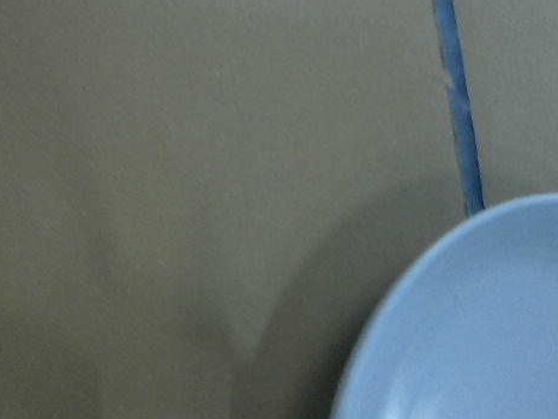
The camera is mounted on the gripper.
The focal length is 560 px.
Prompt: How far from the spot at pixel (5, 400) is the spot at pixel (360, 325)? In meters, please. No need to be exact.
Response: 0.11m

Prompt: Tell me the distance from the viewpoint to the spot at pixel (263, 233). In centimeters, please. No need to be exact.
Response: 19cm

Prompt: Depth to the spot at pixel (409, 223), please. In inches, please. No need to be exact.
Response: 8in

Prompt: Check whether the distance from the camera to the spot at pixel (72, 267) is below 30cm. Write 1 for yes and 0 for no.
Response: 1

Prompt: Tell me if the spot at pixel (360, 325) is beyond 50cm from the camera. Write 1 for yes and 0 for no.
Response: 0

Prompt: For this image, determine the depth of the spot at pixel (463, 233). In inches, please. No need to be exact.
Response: 7in

